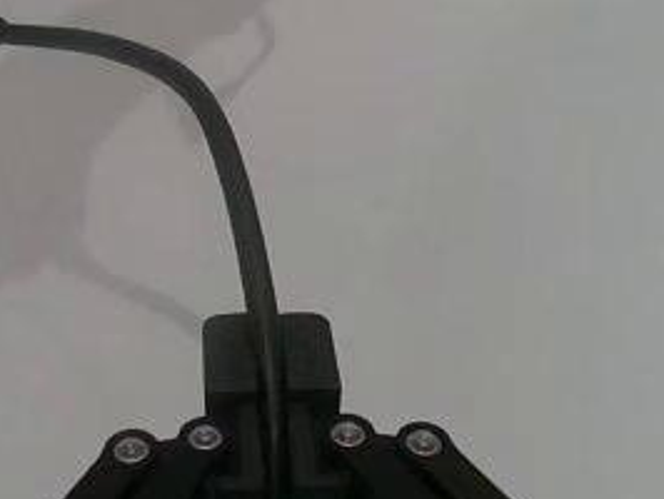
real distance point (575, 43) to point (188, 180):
13.7 cm
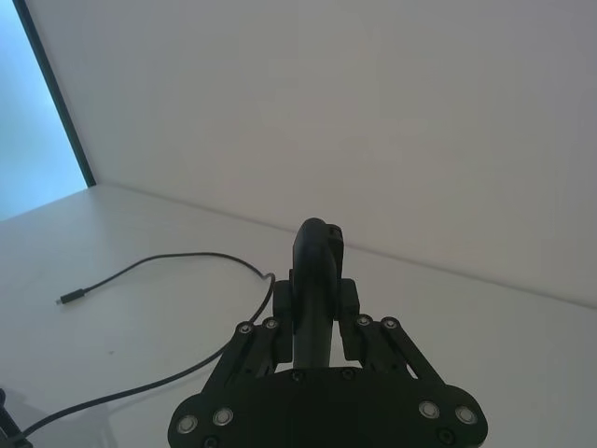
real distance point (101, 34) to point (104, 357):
63.5 cm
